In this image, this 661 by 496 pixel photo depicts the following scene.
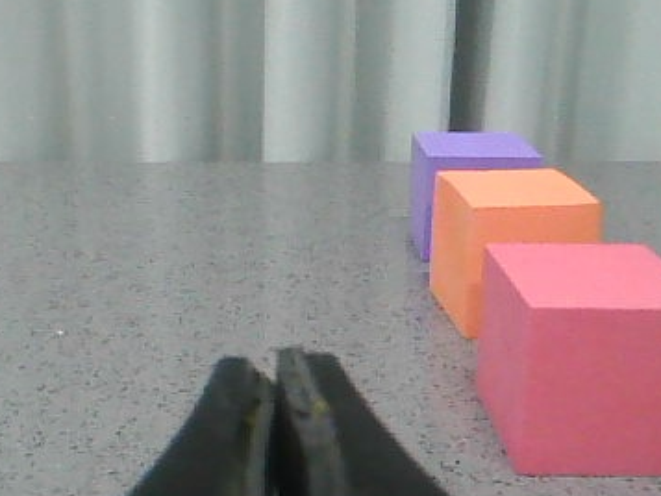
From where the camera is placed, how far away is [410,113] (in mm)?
722

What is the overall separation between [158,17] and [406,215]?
246 mm

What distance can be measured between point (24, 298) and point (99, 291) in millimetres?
36

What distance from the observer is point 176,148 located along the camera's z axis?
0.71 meters

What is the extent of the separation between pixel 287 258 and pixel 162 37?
25.7cm

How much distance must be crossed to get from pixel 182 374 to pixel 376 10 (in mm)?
423

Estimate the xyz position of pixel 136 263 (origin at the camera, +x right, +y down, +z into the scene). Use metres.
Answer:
(-0.105, 0.009, 0.486)

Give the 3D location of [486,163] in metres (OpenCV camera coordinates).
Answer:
(0.082, -0.045, 0.486)

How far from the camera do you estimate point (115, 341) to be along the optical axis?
0.40m

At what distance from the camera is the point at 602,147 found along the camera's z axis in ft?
2.53

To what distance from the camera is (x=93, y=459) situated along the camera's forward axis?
0.31m

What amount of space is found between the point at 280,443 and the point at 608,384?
0.698ft

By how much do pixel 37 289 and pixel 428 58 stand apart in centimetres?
37.8

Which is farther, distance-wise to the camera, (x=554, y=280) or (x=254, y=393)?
(x=554, y=280)

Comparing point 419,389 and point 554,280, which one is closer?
point 554,280

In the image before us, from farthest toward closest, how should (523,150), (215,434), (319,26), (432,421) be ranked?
1. (319,26)
2. (523,150)
3. (432,421)
4. (215,434)

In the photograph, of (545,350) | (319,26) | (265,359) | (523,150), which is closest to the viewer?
(545,350)

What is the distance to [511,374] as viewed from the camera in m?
0.32

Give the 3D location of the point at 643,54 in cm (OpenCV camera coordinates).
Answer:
(24.8, -15.4, 73.8)

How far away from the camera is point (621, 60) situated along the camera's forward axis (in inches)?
29.30

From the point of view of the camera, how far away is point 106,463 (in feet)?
1.00

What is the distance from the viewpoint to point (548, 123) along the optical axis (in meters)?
0.75

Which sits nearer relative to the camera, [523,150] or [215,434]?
[215,434]
